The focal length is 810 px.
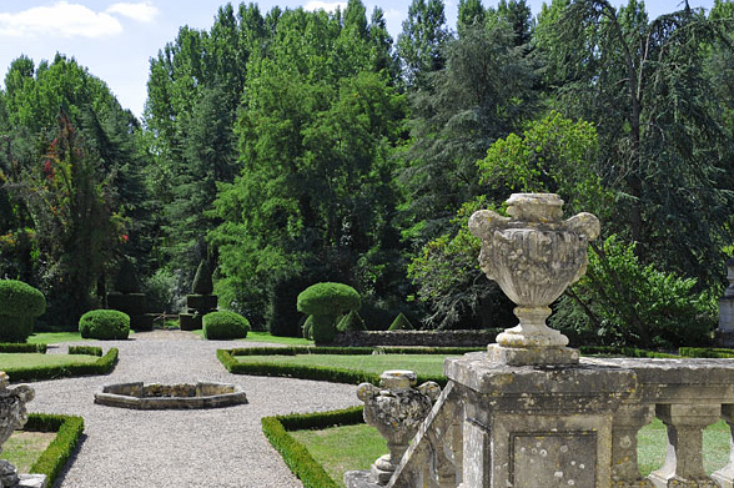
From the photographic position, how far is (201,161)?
4245cm

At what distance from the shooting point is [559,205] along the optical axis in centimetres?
326

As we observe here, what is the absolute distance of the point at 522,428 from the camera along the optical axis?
3066 millimetres

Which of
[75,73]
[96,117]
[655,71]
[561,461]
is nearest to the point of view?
[561,461]

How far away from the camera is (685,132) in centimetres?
2710

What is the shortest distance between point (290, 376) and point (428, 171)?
14385mm

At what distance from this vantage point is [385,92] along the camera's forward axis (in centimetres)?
3592

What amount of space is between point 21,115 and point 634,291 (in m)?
45.4

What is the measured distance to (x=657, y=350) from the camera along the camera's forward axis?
79.7 feet

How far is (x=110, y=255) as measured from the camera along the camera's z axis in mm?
36511

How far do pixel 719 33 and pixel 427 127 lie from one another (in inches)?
425

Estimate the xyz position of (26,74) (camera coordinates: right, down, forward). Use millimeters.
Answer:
(-27146, -13568, 62926)

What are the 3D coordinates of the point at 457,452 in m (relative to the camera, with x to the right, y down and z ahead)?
(0.43, 0.99, 3.83)

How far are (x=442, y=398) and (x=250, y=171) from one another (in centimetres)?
3301

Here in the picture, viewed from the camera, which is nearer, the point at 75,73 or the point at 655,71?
the point at 655,71

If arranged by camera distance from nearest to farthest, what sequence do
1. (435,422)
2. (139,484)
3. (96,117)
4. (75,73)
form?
1. (435,422)
2. (139,484)
3. (96,117)
4. (75,73)

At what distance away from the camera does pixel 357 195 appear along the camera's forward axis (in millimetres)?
34470

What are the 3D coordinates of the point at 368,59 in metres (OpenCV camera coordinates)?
(0.07, -9.52, 41.79)

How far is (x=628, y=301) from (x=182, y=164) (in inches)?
1117

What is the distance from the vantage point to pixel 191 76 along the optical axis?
52635 millimetres

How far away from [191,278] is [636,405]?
40.3 m

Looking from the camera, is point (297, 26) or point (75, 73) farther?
point (75, 73)

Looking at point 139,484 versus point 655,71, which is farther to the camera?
point 655,71
